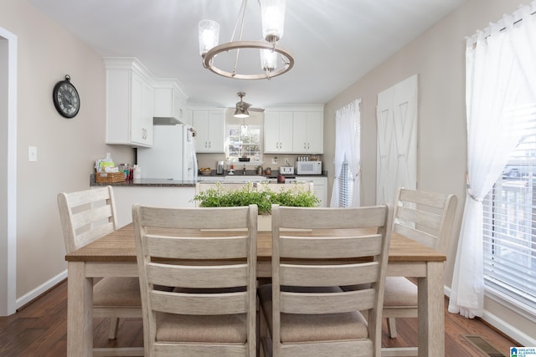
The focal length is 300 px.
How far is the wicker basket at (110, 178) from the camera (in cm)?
326.6
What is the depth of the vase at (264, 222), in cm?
149.6
